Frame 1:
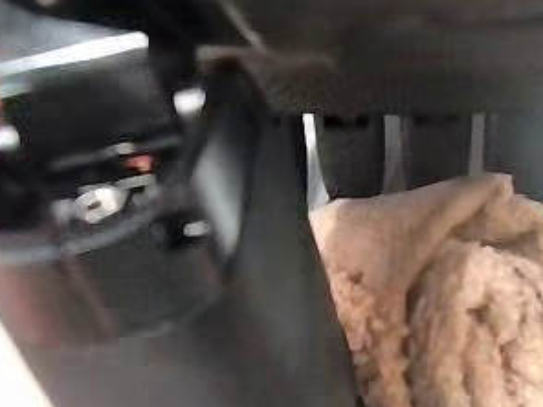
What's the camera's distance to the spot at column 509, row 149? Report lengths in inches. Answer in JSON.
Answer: {"estimate_in": 3.7}
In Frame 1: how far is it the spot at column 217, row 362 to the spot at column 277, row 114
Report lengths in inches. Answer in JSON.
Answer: {"estimate_in": 1.2}
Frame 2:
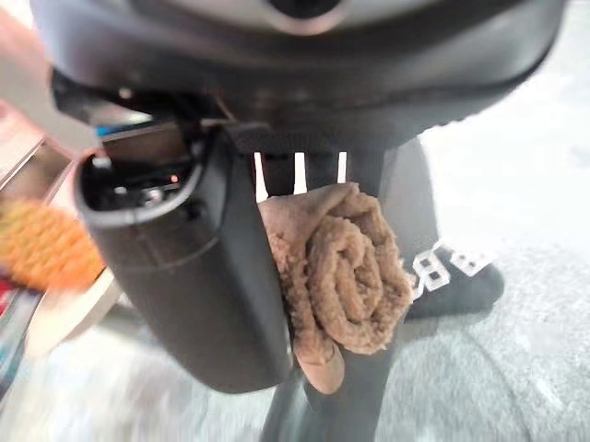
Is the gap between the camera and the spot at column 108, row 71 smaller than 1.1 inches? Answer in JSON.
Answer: {"estimate": false}
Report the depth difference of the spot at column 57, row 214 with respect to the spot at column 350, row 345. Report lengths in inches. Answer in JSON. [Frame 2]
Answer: {"estimate_in": 10.2}
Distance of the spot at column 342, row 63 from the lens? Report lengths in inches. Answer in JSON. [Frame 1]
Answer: {"estimate_in": 2.5}
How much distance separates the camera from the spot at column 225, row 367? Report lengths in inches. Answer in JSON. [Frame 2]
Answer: {"estimate_in": 3.3}
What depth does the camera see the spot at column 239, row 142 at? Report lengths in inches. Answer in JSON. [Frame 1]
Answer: {"estimate_in": 2.5}
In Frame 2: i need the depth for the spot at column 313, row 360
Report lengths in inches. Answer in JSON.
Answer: {"estimate_in": 3.6}
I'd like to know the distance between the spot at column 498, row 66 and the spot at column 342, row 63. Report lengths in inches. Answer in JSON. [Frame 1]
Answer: {"estimate_in": 0.7}
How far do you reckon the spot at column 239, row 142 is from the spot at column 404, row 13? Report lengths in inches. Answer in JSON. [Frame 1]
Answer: {"estimate_in": 0.9}
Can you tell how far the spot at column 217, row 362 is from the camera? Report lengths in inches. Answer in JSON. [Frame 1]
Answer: {"estimate_in": 2.6}
